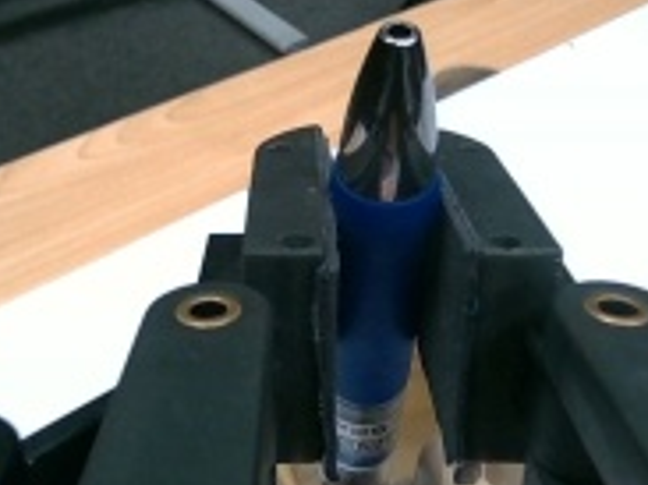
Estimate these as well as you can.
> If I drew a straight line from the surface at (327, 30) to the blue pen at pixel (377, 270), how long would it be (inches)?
64.7 inches.
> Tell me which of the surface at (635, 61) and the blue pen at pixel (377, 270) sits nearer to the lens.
The blue pen at pixel (377, 270).
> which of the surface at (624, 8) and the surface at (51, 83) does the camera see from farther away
The surface at (51, 83).
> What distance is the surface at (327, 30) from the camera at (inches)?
65.7 inches.
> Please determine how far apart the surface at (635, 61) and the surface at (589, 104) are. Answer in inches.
2.0 inches.
